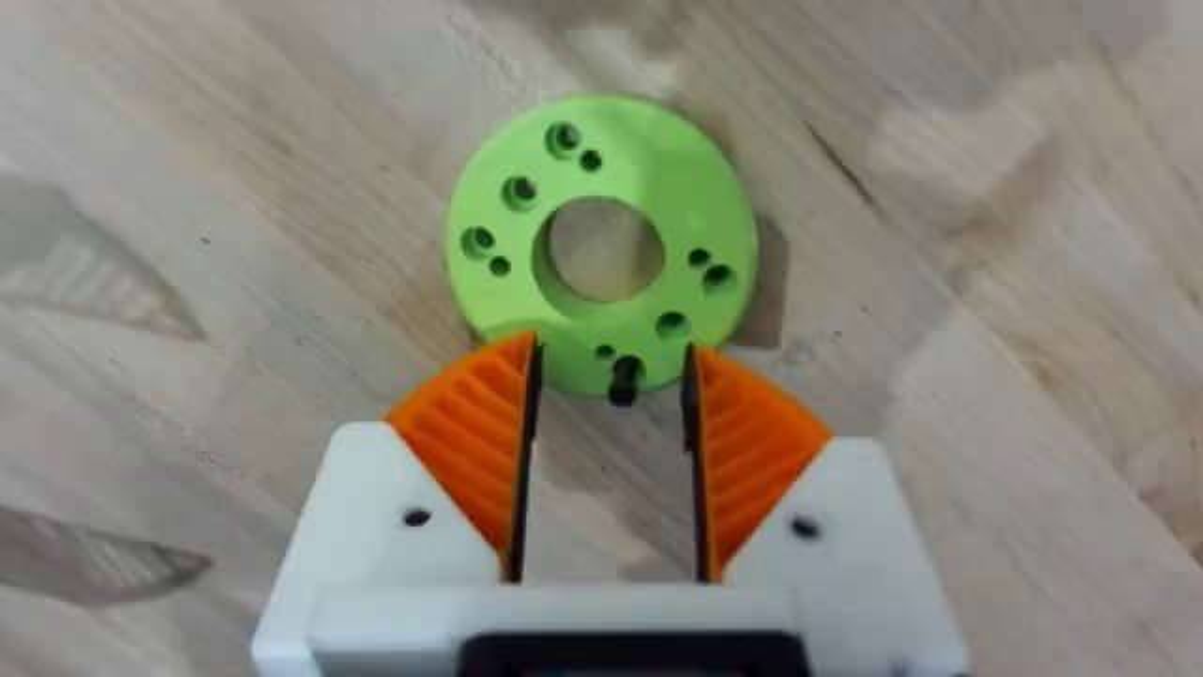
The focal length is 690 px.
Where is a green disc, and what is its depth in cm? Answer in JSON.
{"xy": [598, 147], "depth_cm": 18.5}
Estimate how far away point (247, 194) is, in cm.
21.7
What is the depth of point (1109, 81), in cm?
18.9
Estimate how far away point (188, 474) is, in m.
0.259
